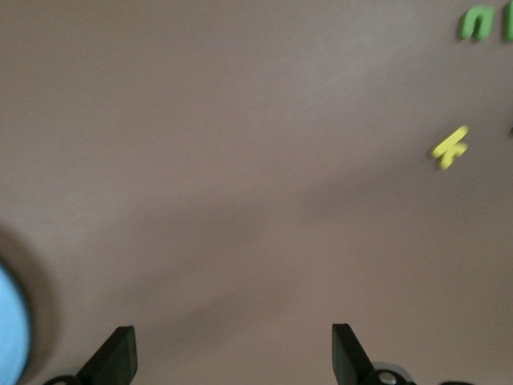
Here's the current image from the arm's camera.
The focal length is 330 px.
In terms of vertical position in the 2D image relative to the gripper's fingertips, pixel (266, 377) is further down.
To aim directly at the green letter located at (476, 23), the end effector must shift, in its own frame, up.
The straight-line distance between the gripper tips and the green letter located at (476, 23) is 33.0 centimeters.
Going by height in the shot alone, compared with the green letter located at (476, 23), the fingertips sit lower.
